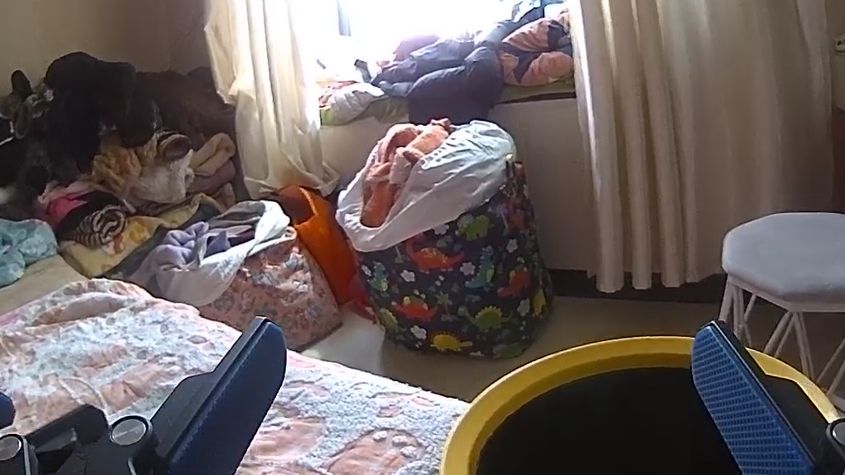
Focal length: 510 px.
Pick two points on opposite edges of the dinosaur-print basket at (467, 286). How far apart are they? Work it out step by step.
Physical size ≈ 50.5 cm
Edges: (387, 336), (538, 243)
Apparent size = sqrt((538 - 387)^2 + (336 - 243)^2) = 177 px
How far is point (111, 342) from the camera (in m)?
0.50
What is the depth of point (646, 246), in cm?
129.6
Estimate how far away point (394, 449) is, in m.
0.34
